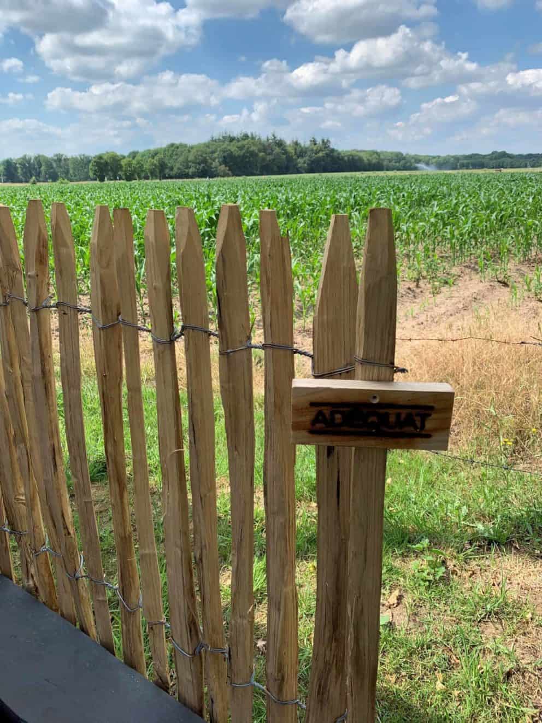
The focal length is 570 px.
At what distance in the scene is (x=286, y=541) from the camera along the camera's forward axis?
1.53 m

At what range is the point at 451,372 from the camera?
14.6 ft

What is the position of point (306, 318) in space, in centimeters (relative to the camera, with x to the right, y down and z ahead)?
(55, -66, 870)

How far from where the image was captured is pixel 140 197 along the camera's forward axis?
21.2 metres

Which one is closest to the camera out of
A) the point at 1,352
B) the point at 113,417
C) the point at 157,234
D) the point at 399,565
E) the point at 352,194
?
the point at 157,234

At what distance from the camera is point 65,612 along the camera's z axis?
92.7 inches

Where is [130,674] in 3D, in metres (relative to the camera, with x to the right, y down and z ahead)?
(-0.51, 1.13, 2.05)

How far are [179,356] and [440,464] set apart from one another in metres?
3.25

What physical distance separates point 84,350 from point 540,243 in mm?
9855

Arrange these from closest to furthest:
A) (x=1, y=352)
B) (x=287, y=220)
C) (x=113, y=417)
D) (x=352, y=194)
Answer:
(x=113, y=417), (x=1, y=352), (x=287, y=220), (x=352, y=194)

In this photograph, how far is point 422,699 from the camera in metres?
2.09

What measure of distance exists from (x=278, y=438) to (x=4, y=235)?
4.57 feet

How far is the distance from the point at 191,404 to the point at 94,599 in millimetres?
1017

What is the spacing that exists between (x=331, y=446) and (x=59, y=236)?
116cm

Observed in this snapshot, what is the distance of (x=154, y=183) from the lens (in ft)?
163

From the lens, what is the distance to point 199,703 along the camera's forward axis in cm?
189

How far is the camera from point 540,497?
316 cm

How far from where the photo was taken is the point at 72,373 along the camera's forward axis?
6.62 ft

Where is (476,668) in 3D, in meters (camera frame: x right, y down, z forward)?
(0.79, 1.18, 2.18)

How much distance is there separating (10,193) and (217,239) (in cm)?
3554

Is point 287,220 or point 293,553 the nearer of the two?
point 293,553

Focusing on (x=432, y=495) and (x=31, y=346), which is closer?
(x=31, y=346)

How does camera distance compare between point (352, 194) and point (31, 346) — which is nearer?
point (31, 346)
